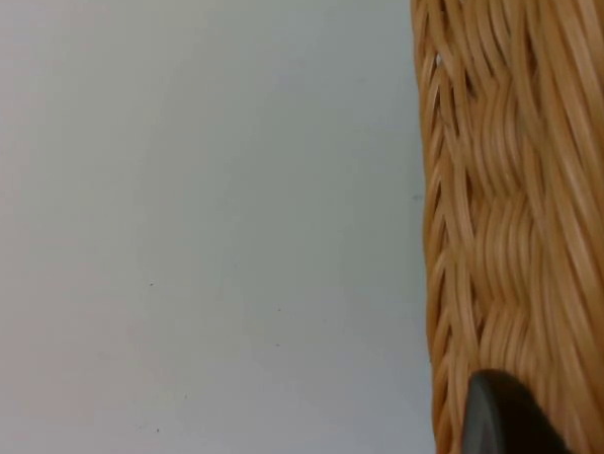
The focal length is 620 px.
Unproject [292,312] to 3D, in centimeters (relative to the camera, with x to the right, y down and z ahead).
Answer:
(-0.4, 4.1, 29.3)

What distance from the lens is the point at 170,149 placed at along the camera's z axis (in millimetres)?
280

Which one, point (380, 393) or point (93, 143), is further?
point (380, 393)

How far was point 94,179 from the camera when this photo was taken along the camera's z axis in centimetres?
26.3

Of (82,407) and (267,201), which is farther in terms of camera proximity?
(267,201)

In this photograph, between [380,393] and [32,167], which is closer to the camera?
[32,167]

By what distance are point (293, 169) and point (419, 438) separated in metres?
0.149

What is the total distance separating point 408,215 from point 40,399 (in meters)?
0.198

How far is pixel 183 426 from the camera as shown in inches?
10.27

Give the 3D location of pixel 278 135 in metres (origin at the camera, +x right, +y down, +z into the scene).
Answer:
(-0.012, -0.045, 0.307)

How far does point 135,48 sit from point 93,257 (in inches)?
3.80

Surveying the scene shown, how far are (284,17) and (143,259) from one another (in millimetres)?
146

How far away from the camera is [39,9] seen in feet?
0.870

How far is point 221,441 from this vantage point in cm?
26.7

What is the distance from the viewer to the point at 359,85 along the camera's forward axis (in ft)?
1.103

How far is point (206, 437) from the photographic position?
0.264 m

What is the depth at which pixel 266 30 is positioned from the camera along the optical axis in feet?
1.034

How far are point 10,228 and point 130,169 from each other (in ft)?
0.174

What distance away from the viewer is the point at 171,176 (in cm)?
27.8

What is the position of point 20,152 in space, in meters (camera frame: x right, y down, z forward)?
(-0.112, -0.030, 0.251)

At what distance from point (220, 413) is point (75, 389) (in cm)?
6.1
